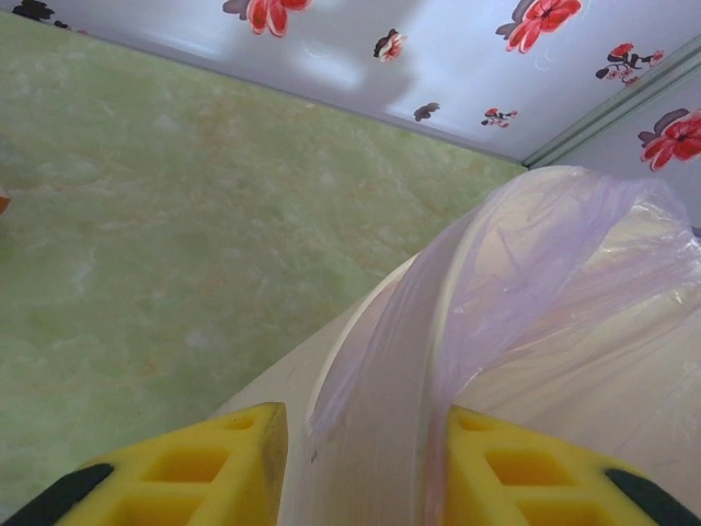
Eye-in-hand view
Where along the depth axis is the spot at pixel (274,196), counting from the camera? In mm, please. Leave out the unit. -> 461
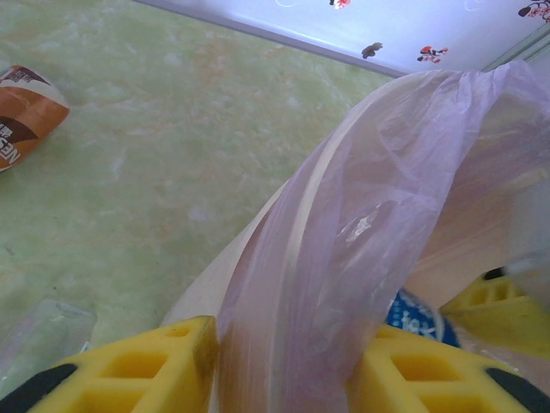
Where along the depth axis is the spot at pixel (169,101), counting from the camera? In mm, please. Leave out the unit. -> 424
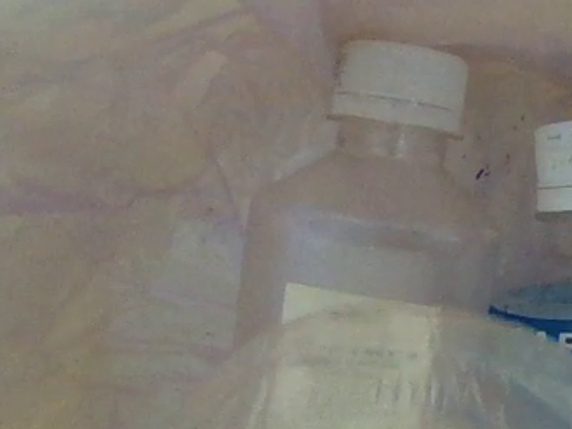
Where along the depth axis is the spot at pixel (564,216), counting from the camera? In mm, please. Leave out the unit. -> 151
